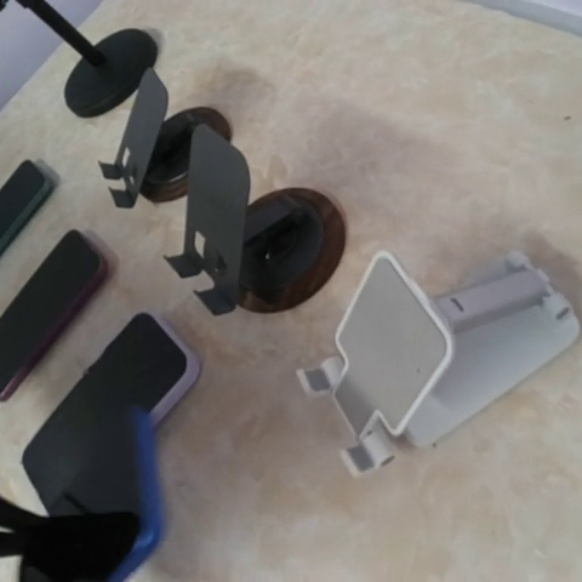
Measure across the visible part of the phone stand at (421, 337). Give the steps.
Physical size ~ 12.7 cm
Edges: (334, 399), (529, 261)
Apparent size = sqrt((529 - 334)**2 + (399 - 261)**2) = 239 px
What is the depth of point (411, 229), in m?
0.386
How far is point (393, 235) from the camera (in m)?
0.389
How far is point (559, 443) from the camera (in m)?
0.299
